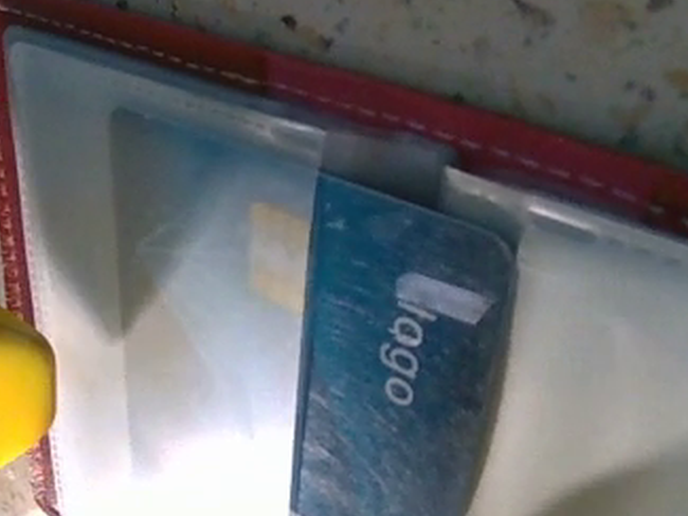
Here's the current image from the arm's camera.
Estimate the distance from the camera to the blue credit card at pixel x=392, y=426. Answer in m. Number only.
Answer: 0.083
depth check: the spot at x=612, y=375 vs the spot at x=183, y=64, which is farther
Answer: spot at x=183, y=64
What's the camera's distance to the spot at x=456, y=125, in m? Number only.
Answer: 0.077
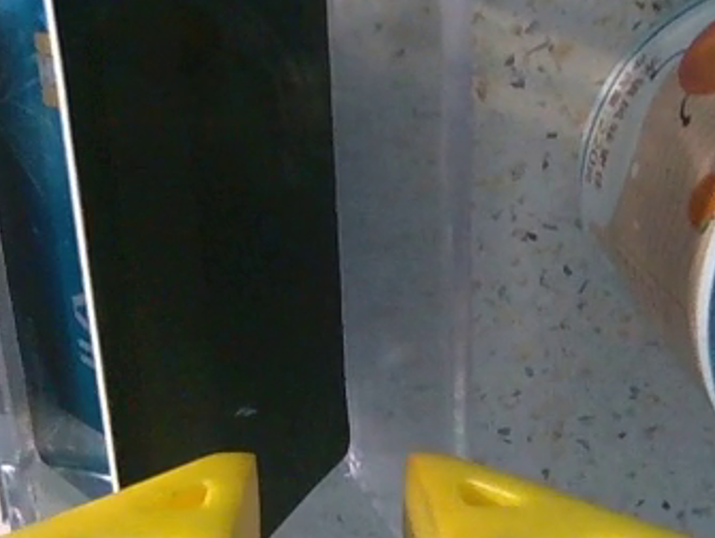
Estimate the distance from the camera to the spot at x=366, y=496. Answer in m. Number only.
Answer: 0.188
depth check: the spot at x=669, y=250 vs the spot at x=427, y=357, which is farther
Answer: spot at x=427, y=357
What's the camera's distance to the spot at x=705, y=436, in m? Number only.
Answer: 0.185
